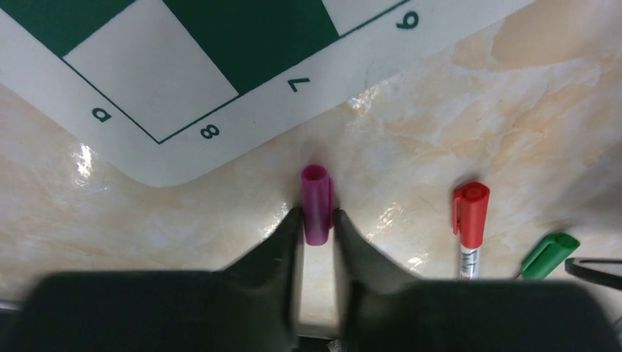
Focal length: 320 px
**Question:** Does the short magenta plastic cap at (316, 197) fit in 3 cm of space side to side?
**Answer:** Yes

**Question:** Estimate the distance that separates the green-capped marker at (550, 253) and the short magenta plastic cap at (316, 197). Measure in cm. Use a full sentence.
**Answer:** The real-world distance between the green-capped marker at (550, 253) and the short magenta plastic cap at (316, 197) is approximately 14.8 cm.

